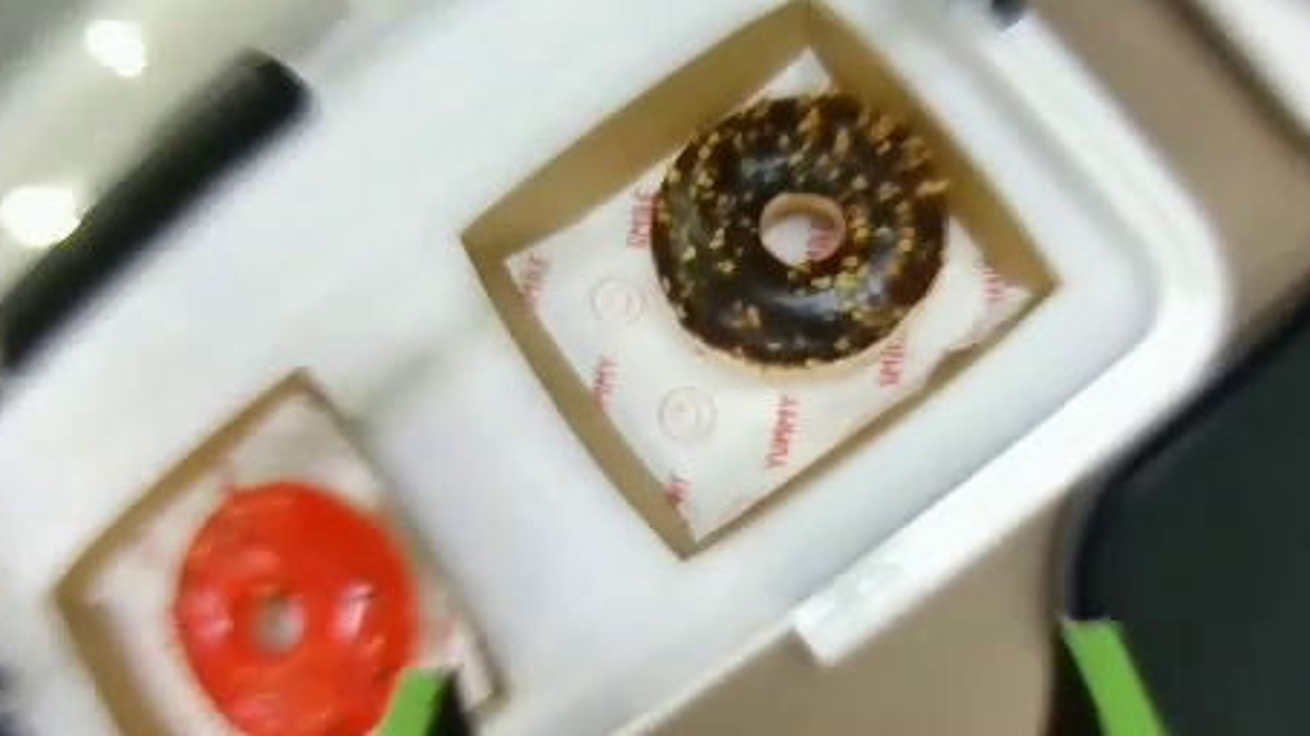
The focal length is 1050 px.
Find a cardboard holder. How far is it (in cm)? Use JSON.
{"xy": [731, 70], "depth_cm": 33.8}
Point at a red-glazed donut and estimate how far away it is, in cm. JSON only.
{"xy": [295, 610], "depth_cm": 31.7}
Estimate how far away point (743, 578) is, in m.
0.323
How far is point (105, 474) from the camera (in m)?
0.370
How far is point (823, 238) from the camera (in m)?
0.319
